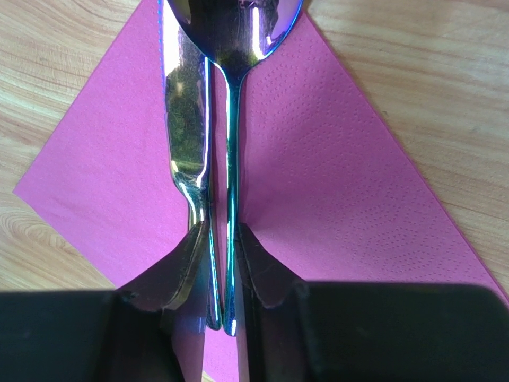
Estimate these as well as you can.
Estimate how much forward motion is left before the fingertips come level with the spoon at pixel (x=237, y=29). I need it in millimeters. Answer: Around 21mm to go.
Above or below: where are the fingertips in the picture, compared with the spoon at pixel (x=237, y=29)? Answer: The fingertips appear below the spoon at pixel (x=237, y=29) in the picture.
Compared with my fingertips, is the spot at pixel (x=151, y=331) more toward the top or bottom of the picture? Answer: The spot at pixel (x=151, y=331) is closer to the bottom edge than the fingertips.
